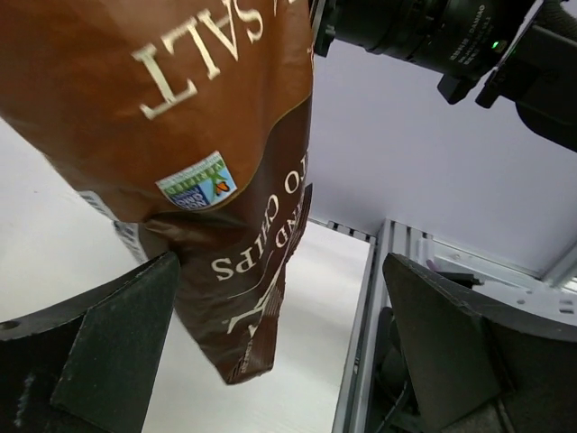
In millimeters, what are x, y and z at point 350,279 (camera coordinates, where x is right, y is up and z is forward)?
(87, -86, 508)

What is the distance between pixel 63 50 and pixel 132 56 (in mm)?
16

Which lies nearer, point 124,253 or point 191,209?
point 191,209

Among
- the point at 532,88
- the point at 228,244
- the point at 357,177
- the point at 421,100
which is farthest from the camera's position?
the point at 357,177

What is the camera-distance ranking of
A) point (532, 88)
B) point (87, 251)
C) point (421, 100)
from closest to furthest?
1. point (532, 88)
2. point (87, 251)
3. point (421, 100)

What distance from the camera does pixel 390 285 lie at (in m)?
0.150

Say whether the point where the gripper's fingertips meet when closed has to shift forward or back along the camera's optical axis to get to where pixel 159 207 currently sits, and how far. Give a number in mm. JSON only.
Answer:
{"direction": "back", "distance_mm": 26}

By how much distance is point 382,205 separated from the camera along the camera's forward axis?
631mm

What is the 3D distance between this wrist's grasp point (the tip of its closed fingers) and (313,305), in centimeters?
32.3

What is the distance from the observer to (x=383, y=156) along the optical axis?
0.579m

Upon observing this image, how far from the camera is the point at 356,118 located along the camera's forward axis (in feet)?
1.825

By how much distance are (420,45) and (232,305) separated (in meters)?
0.179

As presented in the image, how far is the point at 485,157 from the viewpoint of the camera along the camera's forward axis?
0.532 meters

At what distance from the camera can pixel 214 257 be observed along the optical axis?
0.141 m

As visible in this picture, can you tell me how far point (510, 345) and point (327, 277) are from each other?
1.426 feet

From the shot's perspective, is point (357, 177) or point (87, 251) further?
point (357, 177)

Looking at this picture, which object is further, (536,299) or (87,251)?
(87,251)

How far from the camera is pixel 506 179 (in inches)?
21.35

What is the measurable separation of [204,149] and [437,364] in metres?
0.097

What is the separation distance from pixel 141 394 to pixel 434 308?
9.7 cm

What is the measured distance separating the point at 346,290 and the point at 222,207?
0.391 m

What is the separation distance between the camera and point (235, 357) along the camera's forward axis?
187mm

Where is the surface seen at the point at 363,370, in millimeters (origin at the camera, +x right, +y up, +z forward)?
(84, -170, 395)

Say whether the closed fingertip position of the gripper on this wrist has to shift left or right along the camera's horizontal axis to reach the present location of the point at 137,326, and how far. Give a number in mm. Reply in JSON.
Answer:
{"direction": "left", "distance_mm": 45}

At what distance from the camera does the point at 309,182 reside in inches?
25.34

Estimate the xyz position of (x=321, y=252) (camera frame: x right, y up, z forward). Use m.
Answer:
(0.048, -0.049, 0.541)

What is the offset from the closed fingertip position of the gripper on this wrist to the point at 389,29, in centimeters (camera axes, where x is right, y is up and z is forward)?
(5.8, 12.7, 4.7)
